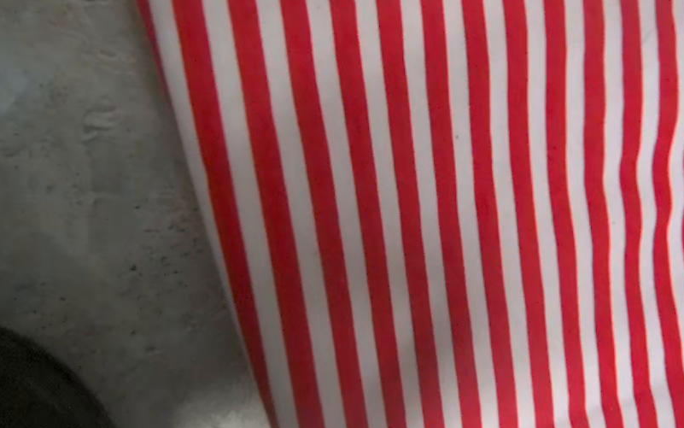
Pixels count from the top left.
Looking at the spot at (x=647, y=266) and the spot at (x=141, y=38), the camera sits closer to the spot at (x=141, y=38).
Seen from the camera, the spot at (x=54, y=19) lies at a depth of 11 centimetres.
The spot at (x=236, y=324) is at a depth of 13 centimetres.
